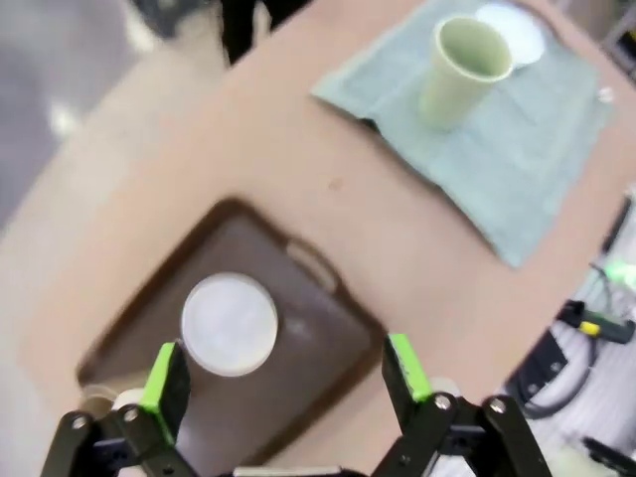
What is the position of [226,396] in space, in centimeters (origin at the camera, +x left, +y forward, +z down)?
(11.3, 44.7, 20.0)

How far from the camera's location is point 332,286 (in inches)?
17.67

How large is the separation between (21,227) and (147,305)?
162.0 centimetres

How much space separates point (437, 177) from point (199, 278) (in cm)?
33.7

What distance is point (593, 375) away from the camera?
54.9cm

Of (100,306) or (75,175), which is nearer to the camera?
(100,306)

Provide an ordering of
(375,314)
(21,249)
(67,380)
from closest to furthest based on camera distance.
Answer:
(375,314), (67,380), (21,249)

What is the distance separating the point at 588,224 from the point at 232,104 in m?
0.567

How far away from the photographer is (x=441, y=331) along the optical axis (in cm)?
44.1

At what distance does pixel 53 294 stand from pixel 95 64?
1.616 metres

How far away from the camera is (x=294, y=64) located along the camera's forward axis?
1.595 feet

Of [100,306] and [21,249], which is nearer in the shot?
[100,306]

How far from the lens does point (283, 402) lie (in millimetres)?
442

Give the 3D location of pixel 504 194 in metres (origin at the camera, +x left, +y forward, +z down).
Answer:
(-0.260, 0.435, -0.070)

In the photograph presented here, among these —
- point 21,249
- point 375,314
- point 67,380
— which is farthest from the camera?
point 21,249

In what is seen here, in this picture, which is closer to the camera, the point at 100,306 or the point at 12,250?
the point at 100,306

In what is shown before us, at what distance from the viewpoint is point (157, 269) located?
44.4 cm

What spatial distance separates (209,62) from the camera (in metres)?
1.452

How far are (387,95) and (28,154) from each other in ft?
6.375

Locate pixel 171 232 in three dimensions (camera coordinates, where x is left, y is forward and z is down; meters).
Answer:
(0.193, 0.474, -0.020)

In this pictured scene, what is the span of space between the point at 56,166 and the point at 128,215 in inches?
56.74

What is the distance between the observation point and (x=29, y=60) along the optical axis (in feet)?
5.090

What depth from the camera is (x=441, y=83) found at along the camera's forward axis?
0.342 meters
